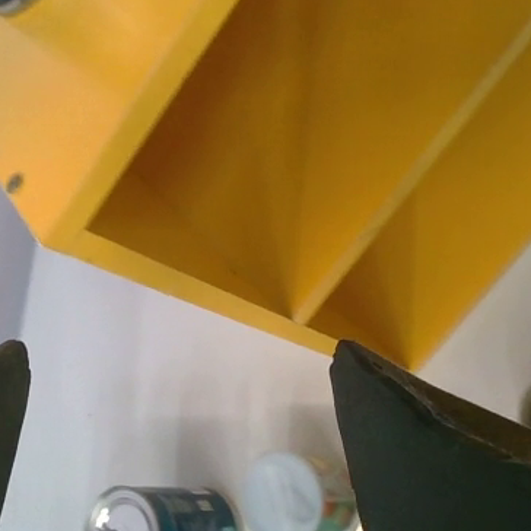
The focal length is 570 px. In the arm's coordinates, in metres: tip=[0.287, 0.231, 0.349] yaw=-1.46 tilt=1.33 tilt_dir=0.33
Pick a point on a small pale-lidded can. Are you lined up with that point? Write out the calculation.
Small pale-lidded can: at (299, 499)
Going straight down, the gripper lands at: (501, 437)
Offset right in the image ≈ -0.125 m
Offset up in the image ≈ -0.038 m
Image right, in the arm's axes = (cos(yaw), sin(yaw)) = (cos(-1.46), sin(-1.46)) = (0.111, -0.994)
Image up, in the arm's axes = (-sin(yaw), cos(yaw)) = (0.994, 0.111)
Move = offset right × image right + offset up × image up = -0.125 × (0.111, -0.994) + (-0.038) × (0.994, 0.111) = (-0.052, 0.120) m
Target = tip + move = (0.287, 0.231) + (-0.052, 0.120) = (0.235, 0.351) m
Length of the move = √((-0.052)² + 0.120²) = 0.131 m
Lined up (within 0.02 m)? 0.131 ≥ 0.02, so no
